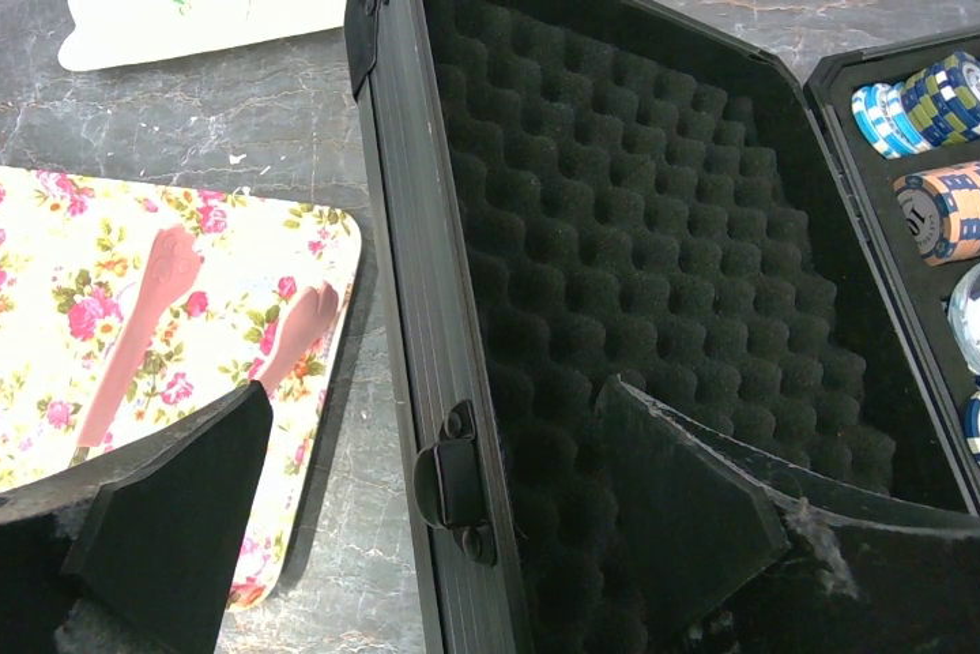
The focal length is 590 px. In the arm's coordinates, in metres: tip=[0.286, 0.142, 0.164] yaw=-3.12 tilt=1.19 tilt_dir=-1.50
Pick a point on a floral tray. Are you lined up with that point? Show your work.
Floral tray: at (7, 300)
Going straight down, the gripper lands at: (433, 395)
Gap right in the image ≈ -0.287 m
Gap up in the image ≈ 0.095 m
Image right, in the arm's axes = (cos(yaw), sin(yaw)) = (cos(-3.12), sin(-3.12)) = (-1.000, -0.022)
Image up, in the arm's axes = (-sin(yaw), cos(yaw)) = (0.022, -1.000)
Move = gap right × image right + gap up × image up = -0.287 × (-1.000, -0.022) + 0.095 × (0.022, -1.000) = (0.289, -0.089) m
Target = tip + move = (0.286, 0.142) + (0.289, -0.089) = (0.575, 0.053) m
Distance to move = √(0.289² + (-0.089)²) = 0.302 m
Lined up (within 0.02 m)? 0.302 ≥ 0.02, so no
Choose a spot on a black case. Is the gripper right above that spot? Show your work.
Black case: at (893, 330)
Going straight down, the gripper lands at: (433, 395)
Gap right in the image ≈ 0.169 m
Gap up in the image ≈ 0.039 m
Image right, in the arm's axes = (cos(yaw), sin(yaw)) = (cos(-3.12), sin(-3.12)) = (-1.000, -0.022)
Image up, in the arm's axes = (-sin(yaw), cos(yaw)) = (0.022, -1.000)
Move = gap right × image right + gap up × image up = 0.169 × (-1.000, -0.022) + 0.039 × (0.022, -1.000) = (-0.168, -0.043) m
Target = tip + move = (0.286, 0.142) + (-0.168, -0.043) = (0.118, 0.099) m
Distance to move = √((-0.168)² + (-0.043)²) = 0.173 m
Lined up (within 0.02 m)? 0.173 ≥ 0.02, so no
